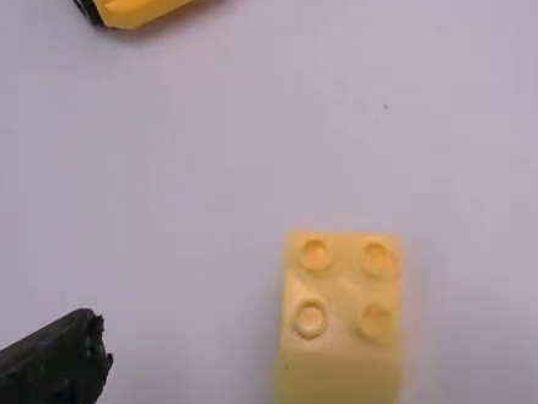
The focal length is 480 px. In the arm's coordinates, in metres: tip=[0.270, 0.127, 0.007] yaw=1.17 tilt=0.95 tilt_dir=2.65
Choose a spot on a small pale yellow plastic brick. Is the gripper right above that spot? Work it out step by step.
Small pale yellow plastic brick: at (343, 324)
Going straight down, the gripper lands at: (325, 351)
Gap right in the image ≈ 0.005 m
Gap up in the image ≈ 0.006 m
Image right, in the arm's axes = (cos(yaw), sin(yaw)) = (cos(1.17), sin(1.17)) = (0.390, 0.921)
Image up, in the arm's axes = (-sin(yaw), cos(yaw)) = (-0.921, 0.390)
Move = gap right × image right + gap up × image up = 0.005 × (0.390, 0.921) + 0.006 × (-0.921, 0.390) = (-0.004, 0.007) m
New position = tip + move = (0.270, 0.127) + (-0.004, 0.007) = (0.266, 0.134) m
Distance to move = √((-0.004)² + 0.007²) = 0.008 m
Lined up (within 0.02 m)? 0.008 < 0.02, so yes
